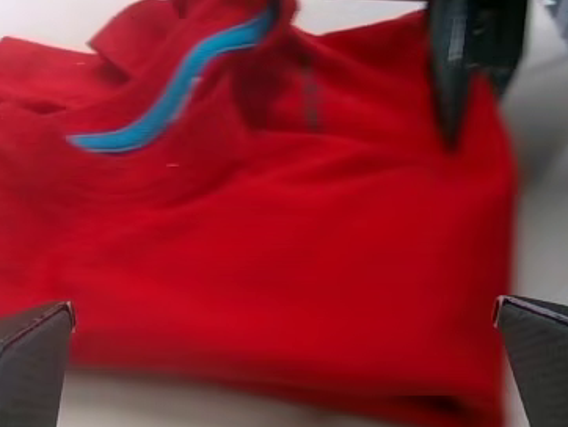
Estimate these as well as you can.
(1) How far does pixel (5,303) lie from the point of view of this shot?
A: 11 cm B: 17 cm
Solution: B
(2) how far away is pixel (286,423) from the camera in this shot
A: 16 cm B: 9 cm
Solution: A
(3) closer one? pixel (25,220) / pixel (49,374)
A: pixel (49,374) B: pixel (25,220)
Solution: A
(4) Compare the depth of pixel (336,49) and pixel (74,286). Which is farther?
A: pixel (74,286) B: pixel (336,49)
Solution: B
(5) Compute the depth of pixel (99,198) in camera coordinates.
A: 56 cm B: 34 cm C: 21 cm
Solution: C
(6) Compute the norm of the vector from pixel (25,220) to pixel (74,286).
A: 7 cm B: 4 cm
Solution: B
(7) How much distance lies between pixel (286,423) and pixel (49,374), point to point?
A: 6 cm B: 9 cm
Solution: B
